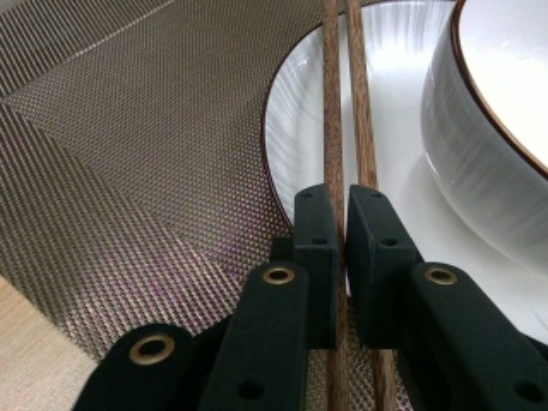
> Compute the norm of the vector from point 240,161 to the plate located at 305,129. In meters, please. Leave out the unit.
0.032
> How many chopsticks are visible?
Two
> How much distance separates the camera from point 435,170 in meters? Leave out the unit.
0.119
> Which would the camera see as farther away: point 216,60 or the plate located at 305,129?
point 216,60
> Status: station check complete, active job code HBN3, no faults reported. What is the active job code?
HBN3
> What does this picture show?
A black robotic gripper is positioned around a wooden chopstick, with another chopstick beside it, over a woven placemat and white tableware with brown rims.
